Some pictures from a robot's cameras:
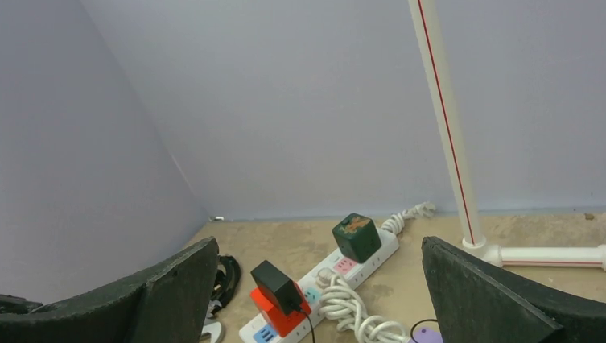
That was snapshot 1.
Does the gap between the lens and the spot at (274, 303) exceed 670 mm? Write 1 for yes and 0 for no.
0

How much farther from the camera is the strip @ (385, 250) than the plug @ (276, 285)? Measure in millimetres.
About 141 mm.

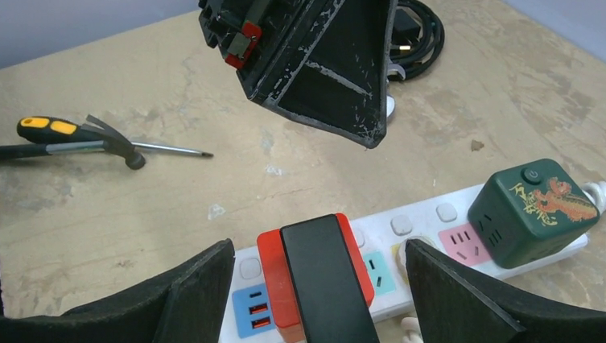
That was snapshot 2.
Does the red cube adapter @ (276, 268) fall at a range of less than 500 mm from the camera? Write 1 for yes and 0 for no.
1

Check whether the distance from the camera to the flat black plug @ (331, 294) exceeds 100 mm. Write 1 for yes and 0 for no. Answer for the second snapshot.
1

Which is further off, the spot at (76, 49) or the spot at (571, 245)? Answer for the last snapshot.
The spot at (76, 49).

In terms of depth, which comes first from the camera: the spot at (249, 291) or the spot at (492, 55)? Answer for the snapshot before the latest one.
The spot at (492, 55).

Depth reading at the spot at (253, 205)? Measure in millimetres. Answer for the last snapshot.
About 335 mm.

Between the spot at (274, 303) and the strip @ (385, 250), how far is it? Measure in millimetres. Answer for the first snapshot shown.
About 222 mm.

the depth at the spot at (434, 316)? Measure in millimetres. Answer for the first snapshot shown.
About 470 mm.

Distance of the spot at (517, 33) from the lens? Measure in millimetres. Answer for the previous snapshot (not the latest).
About 471 mm.

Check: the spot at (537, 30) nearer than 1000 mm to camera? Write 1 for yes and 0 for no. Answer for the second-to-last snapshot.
1

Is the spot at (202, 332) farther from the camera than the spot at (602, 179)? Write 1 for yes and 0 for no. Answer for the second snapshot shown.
0

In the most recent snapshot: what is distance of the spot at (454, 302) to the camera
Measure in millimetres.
About 91 mm.

